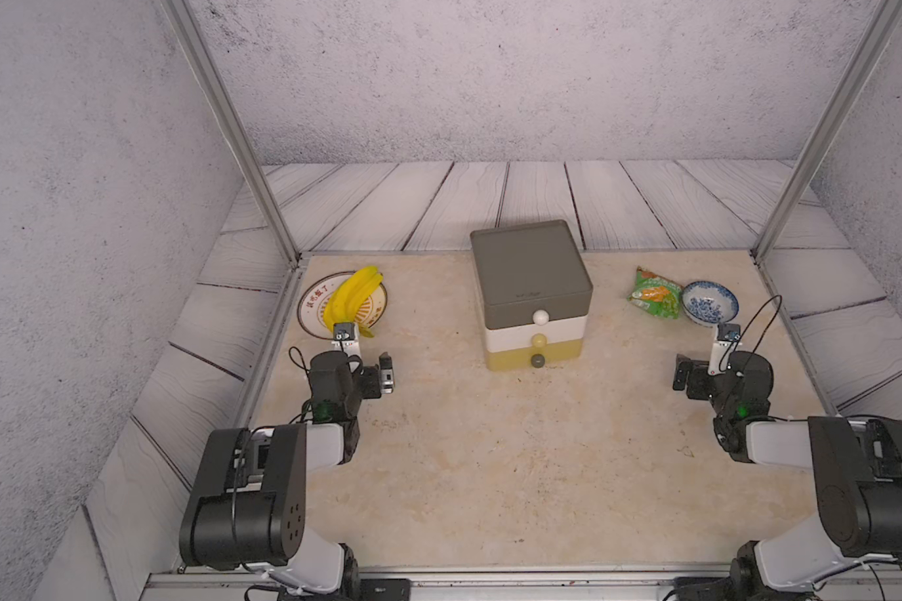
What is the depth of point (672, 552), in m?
0.800
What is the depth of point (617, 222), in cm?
120.7
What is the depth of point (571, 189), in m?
1.137
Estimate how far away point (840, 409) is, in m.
0.999
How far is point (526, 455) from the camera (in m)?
0.907
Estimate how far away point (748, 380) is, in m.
0.728
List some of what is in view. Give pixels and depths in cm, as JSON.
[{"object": "grey top drawer", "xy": [529, 273], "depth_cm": 91.1}, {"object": "yellow bottom drawer", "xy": [539, 356], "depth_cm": 99.8}, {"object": "white middle drawer", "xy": [559, 331], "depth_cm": 94.5}, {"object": "green snack packet", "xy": [656, 294], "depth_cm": 108.3}, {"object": "blue white ceramic bowl", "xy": [704, 302], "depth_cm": 111.7}, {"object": "three-tier drawer cabinet", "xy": [533, 281], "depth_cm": 89.6}]
